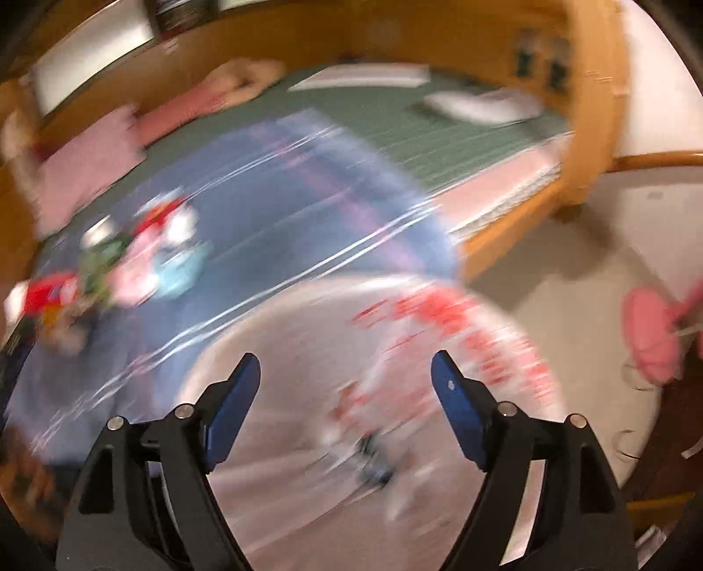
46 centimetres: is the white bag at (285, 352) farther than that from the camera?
No.
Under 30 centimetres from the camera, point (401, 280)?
Yes.
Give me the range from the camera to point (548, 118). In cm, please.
Relative to the camera, point (548, 118) sits at a depth of 53.9 centimetres.
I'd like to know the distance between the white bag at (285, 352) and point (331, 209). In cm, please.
The white bag at (285, 352) and point (331, 209) are 20.2 centimetres apart.
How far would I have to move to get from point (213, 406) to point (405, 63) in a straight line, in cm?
Point (213, 406) and point (405, 63) sit about 154.8 centimetres from each other.
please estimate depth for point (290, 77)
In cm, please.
The camera is separated from point (290, 77) by 102.5 centimetres.
